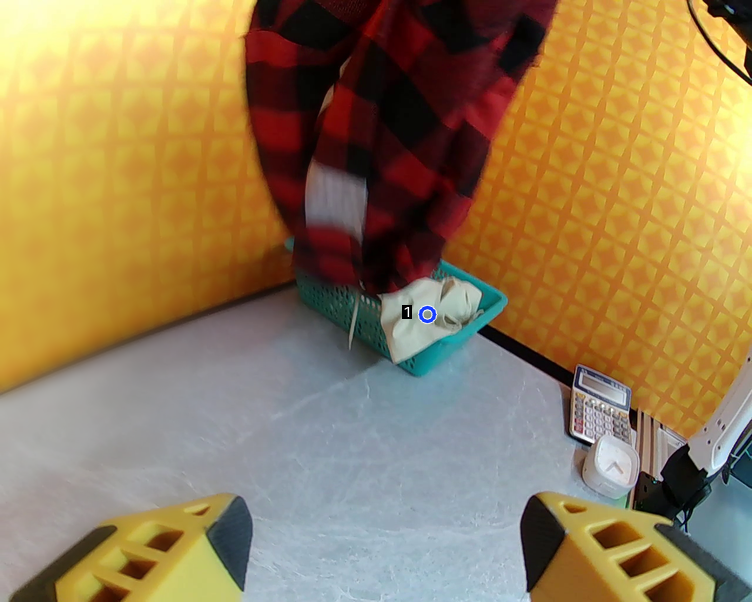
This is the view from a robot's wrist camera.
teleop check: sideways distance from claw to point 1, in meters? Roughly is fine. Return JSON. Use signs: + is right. {"right_m": 0.09}
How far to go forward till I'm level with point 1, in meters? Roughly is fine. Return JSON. {"estimate_m": 0.40}
